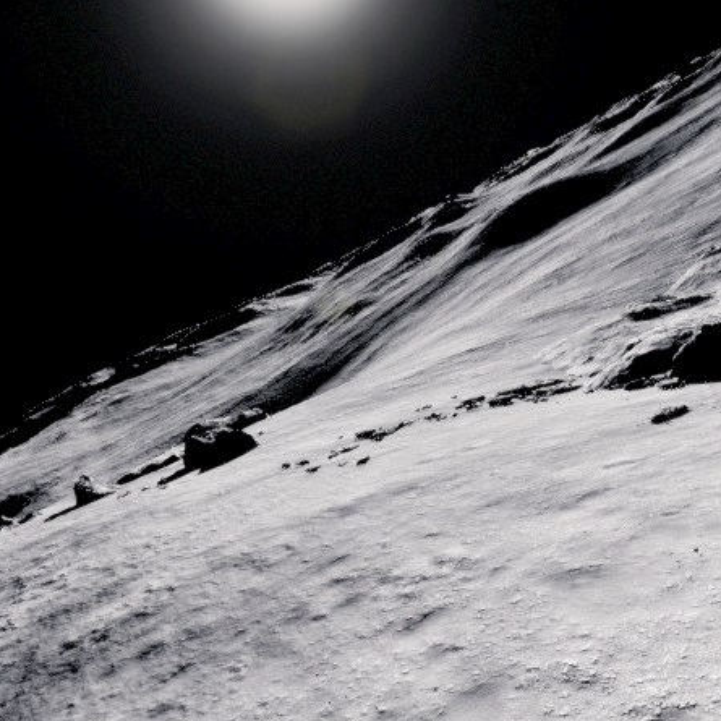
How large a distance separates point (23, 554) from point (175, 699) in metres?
26.8

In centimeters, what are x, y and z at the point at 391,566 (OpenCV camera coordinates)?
(65, 448, 1084)

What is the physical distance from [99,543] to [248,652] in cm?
1845

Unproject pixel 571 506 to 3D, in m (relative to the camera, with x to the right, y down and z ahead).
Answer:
(4.22, 2.99, 10.34)

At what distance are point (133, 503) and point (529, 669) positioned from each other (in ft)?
103

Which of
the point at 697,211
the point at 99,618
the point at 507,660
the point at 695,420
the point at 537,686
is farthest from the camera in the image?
the point at 697,211

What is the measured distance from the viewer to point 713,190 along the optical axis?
70165 mm

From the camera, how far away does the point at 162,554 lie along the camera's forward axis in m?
18.5

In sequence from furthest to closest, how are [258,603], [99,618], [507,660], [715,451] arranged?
[99,618] > [258,603] > [715,451] > [507,660]

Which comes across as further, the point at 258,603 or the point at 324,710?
the point at 258,603

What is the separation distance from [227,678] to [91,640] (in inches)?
286

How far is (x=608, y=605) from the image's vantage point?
6975mm

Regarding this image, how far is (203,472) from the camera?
3686cm

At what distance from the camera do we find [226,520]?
19.7m

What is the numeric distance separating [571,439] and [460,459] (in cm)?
362

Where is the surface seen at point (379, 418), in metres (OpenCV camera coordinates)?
(1.26, 4.11, 34.61)

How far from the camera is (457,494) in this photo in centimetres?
1340

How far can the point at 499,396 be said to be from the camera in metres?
27.9

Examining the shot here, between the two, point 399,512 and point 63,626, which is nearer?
point 399,512

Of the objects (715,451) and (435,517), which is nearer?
(715,451)

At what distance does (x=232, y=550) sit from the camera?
16141 mm

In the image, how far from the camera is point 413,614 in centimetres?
877

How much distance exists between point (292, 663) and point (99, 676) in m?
6.25
